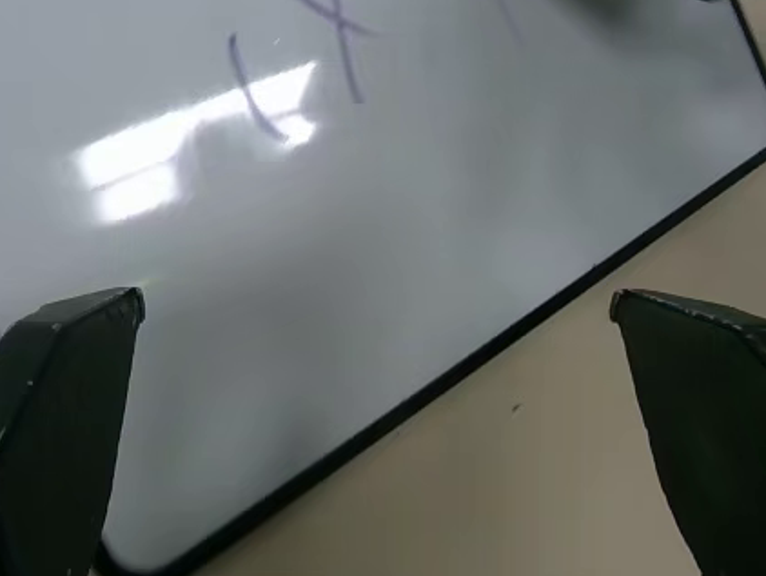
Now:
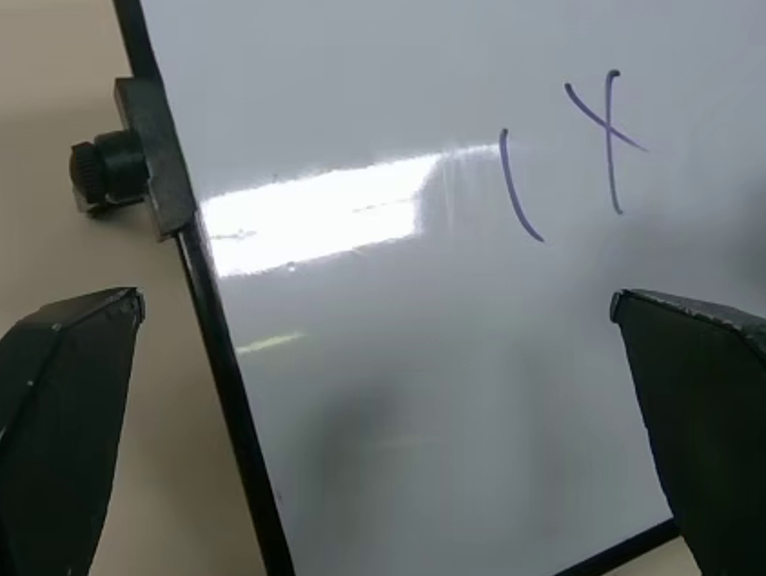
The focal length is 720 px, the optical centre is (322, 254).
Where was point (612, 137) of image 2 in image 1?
[345, 29]
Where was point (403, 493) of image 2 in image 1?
[179, 401]
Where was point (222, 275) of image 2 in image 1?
out of view
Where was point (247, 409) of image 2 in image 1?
hidden
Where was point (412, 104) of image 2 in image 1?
[130, 22]
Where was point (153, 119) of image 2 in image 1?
out of view
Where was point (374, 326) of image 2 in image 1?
[123, 249]
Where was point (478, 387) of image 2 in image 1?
[239, 289]
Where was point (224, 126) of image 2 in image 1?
out of view
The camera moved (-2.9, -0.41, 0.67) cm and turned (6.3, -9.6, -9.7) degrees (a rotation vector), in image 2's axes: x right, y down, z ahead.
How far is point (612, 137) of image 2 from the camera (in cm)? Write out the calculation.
Same point in image 1: (345, 29)
Lens distortion: small
Corrected for the turn = (345, 29) rotated by (-6.3, 9.6, 9.7) degrees = (496, 126)
Parallax in x = 496 - 612 = -116 px
Pixels from centre = 496 - 322 = 174 px
Depth = (focal length · move right - pixels from centre · move ahead) / parallax = (720 · (-2.9) - 174 · 0.67) / (-116) = (-2088 - 116.58) / (-116) = -2204.58 / (-116) = 19.0 cm
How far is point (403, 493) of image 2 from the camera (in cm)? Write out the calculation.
Same point in image 1: (179, 401)
Lens distortion: small
Corrected for the turn = (179, 401) rotated by (-6.3, 9.6, 9.7) degrees = (269, 465)
Parallax in x = 269 - 403 = -134 px
Pixels from centre = 269 - 322 = -53 px
Depth = (focal length · move right - pixels from centre · move ahead) / parallax = (720 · (-2.9) - (-53) · 0.67) / (-134) = (-2088 - (-35.51)) / (-134) = -2052.49 / (-134) = 15.3 cm
